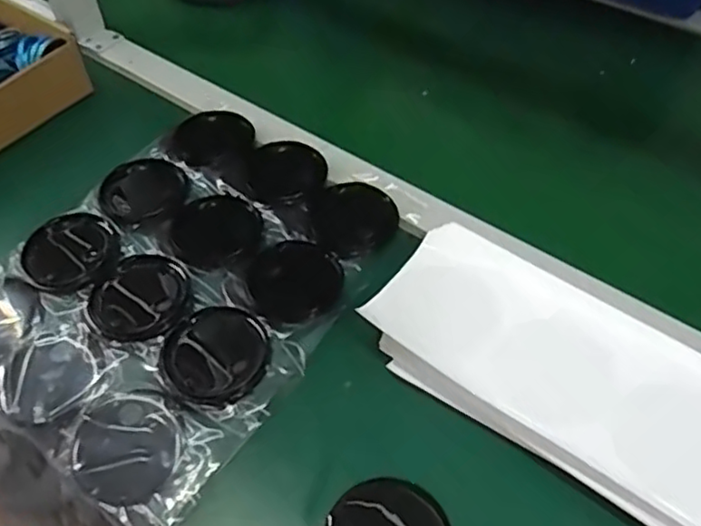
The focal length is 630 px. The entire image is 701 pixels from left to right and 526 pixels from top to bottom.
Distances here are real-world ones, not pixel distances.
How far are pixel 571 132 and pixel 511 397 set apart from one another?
65.6cm

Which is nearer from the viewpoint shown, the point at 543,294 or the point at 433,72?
the point at 543,294

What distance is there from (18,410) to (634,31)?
0.86 m

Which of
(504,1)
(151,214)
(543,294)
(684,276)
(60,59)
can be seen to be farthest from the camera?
(684,276)

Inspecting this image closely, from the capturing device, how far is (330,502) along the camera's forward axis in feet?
1.33

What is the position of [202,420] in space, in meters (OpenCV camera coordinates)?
(-0.102, 0.108, 0.436)

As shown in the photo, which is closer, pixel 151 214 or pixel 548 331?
pixel 548 331

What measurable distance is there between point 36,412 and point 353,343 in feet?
0.75

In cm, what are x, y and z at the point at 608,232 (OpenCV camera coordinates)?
(41.1, -4.8, 101.5)

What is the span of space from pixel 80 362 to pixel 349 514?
0.22 metres

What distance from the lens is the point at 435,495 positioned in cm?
41.0

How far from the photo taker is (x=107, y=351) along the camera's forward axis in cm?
46.6

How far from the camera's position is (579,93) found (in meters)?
0.93

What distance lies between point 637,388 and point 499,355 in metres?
0.09

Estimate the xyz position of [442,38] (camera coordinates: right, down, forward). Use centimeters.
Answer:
(13.2, -32.1, 90.8)

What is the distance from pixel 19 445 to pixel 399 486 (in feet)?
0.86

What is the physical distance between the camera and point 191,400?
1.460 feet

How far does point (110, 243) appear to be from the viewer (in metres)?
0.53

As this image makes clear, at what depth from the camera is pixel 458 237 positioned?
1.609 feet

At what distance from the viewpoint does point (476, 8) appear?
879 millimetres

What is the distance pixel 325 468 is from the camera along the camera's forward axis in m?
0.42

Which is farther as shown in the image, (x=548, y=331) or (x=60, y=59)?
(x=60, y=59)

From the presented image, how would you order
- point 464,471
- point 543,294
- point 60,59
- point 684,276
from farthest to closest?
1. point 684,276
2. point 60,59
3. point 543,294
4. point 464,471
